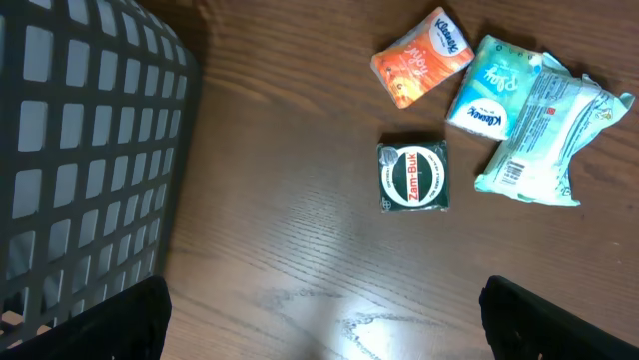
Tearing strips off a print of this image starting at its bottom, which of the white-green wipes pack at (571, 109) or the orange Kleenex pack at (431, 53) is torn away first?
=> the white-green wipes pack
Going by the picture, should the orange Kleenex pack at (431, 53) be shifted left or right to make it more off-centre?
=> right
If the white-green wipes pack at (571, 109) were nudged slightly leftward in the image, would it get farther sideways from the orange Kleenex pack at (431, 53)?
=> no
